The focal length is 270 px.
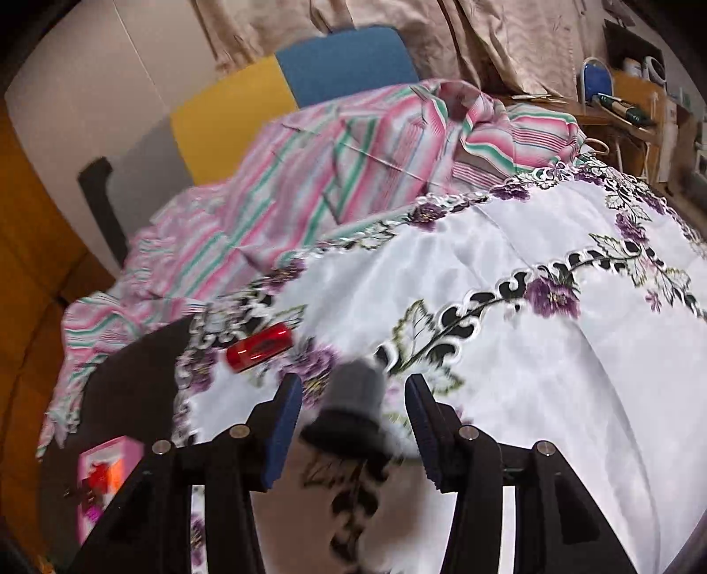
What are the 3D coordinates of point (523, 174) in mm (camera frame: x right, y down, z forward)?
(272, -213, 327)

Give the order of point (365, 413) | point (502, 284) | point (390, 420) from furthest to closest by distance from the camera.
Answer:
point (502, 284), point (390, 420), point (365, 413)

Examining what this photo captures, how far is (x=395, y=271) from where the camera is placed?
0.901 feet

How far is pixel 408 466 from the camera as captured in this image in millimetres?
162

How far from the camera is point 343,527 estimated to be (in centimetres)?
14.2

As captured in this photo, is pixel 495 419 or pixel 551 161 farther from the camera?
pixel 551 161

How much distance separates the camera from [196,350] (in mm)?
294

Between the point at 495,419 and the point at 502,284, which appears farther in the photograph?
the point at 502,284

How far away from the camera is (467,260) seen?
10.17 inches

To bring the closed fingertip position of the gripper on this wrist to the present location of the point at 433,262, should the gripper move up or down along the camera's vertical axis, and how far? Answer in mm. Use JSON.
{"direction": "up", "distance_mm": 85}

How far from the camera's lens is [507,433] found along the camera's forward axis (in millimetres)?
152

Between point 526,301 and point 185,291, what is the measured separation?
563mm

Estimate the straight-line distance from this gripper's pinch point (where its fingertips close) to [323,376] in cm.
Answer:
10.2

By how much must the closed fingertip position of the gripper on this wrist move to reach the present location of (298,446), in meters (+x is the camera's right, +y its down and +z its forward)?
(-0.043, 0.072, 0.063)

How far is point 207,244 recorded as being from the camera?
0.494m

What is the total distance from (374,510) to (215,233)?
1.802 ft

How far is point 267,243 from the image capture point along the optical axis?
502mm

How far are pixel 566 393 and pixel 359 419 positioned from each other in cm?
15.7

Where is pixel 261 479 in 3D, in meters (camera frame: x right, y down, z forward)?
(-0.025, 0.047, 0.062)

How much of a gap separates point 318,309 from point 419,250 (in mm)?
126

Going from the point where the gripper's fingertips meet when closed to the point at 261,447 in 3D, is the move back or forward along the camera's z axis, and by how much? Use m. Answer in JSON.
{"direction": "back", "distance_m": 0.057}

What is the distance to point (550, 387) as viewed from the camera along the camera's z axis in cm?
15.8

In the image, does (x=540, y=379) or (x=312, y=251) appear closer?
(x=540, y=379)

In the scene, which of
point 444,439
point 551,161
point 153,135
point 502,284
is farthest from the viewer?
point 153,135

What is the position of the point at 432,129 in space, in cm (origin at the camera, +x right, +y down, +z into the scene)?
(13.4, -29.6, 36.1)

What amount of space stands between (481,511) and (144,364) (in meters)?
0.455

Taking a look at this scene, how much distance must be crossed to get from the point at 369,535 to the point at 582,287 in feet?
0.921
